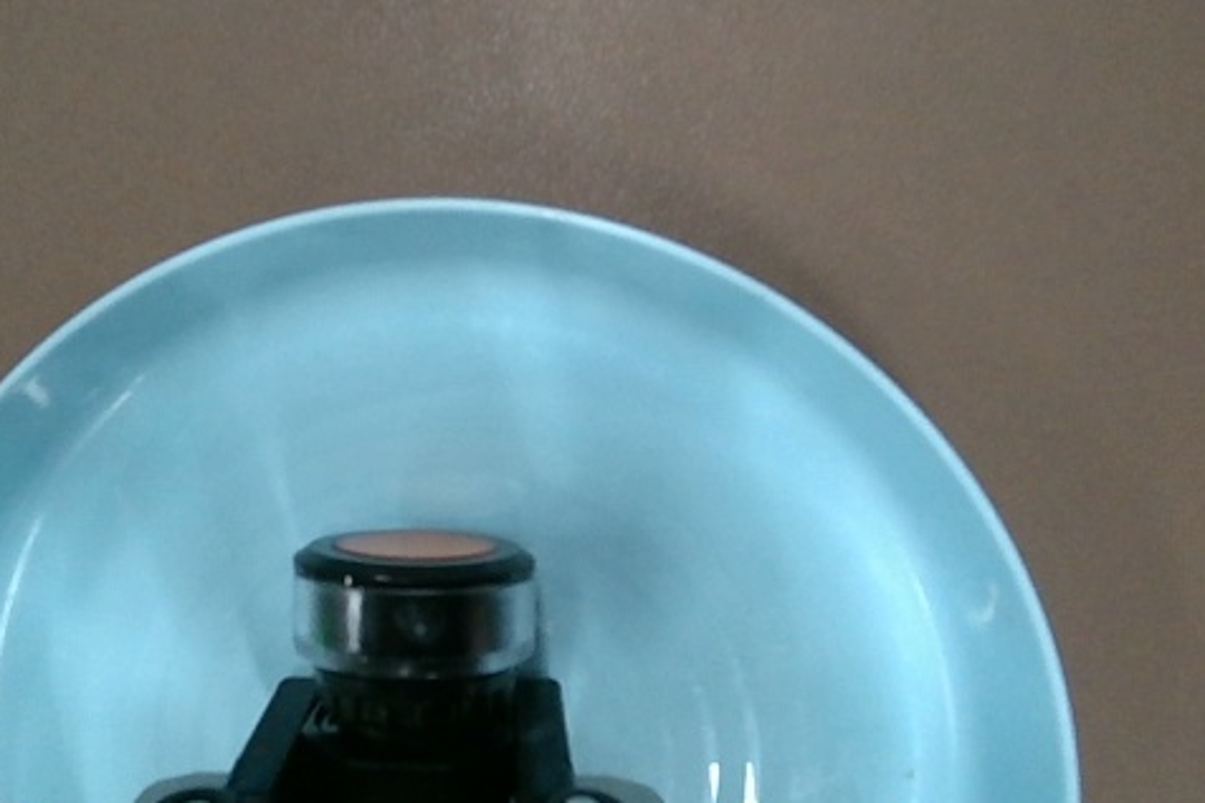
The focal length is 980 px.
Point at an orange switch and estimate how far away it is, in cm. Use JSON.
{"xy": [411, 604], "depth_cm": 12.8}
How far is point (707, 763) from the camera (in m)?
0.16
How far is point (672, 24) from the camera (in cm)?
15.4
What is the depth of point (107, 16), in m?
0.16
